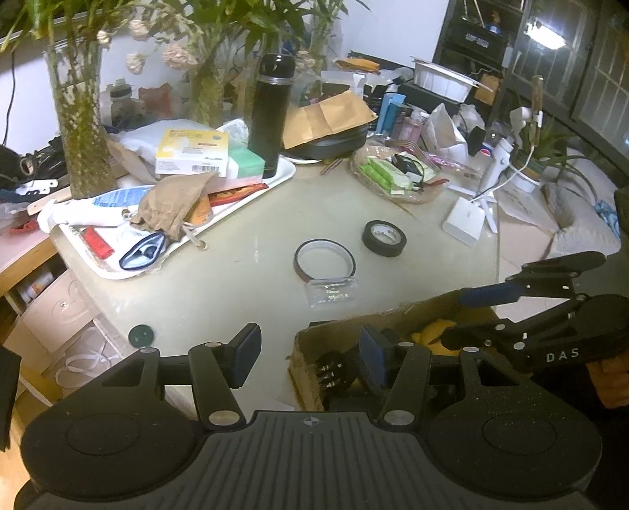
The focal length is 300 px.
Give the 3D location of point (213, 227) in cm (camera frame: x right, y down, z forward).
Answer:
(-15.5, -4.4, 43.8)

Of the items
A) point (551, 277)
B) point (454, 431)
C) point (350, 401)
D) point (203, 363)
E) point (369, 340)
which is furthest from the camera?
point (350, 401)

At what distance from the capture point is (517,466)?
0.036 meters

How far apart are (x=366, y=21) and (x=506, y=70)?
0.763m

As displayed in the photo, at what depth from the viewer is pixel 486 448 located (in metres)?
0.044

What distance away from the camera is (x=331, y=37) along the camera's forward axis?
1284 mm

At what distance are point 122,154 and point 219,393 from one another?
0.440 metres

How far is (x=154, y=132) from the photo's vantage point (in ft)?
1.450

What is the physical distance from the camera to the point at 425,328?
0.323 m

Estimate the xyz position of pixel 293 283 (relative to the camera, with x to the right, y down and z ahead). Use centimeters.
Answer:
(-2.7, 3.7, 38.7)

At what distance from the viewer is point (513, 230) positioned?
1.212m

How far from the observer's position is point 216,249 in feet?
1.325

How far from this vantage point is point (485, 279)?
1.561 feet

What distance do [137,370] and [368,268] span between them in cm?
38.1

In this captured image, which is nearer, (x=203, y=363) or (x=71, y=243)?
(x=203, y=363)

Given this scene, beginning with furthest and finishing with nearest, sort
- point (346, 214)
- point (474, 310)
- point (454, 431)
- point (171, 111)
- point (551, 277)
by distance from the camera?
point (171, 111) → point (346, 214) → point (474, 310) → point (551, 277) → point (454, 431)

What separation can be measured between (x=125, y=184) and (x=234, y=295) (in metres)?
0.340

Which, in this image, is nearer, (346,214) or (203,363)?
(203,363)

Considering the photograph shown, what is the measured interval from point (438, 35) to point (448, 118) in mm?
796

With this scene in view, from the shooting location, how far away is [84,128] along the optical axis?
315 millimetres

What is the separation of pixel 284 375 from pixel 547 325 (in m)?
0.246

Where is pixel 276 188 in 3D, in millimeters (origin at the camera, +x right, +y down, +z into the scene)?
(-71, -127, 551)
